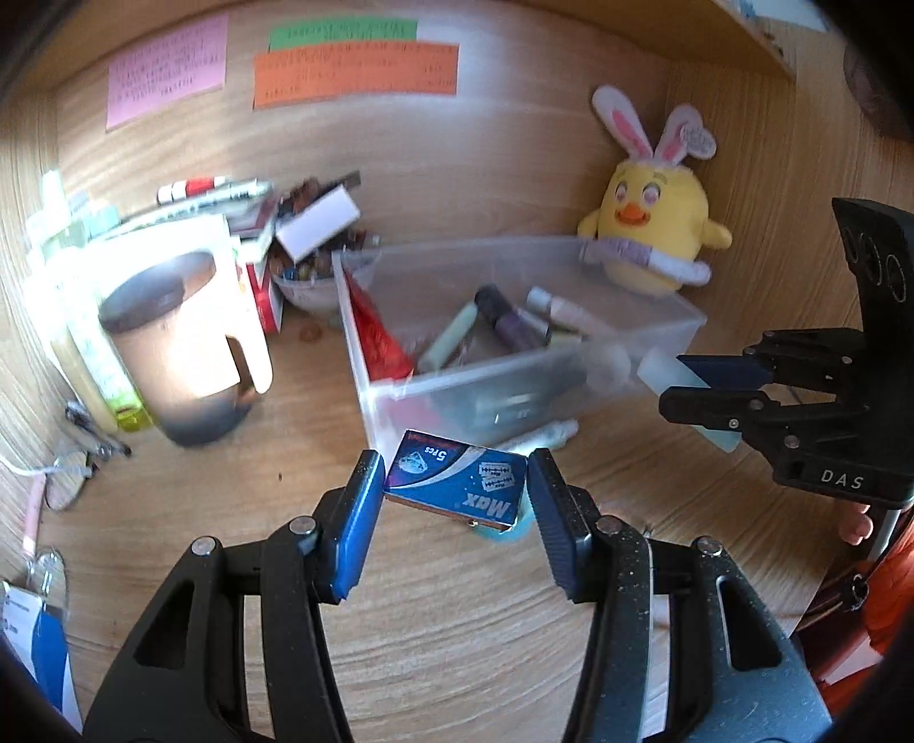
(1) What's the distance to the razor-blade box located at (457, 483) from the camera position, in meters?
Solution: 0.117 m.
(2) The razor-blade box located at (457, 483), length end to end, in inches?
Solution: 1.9 in.
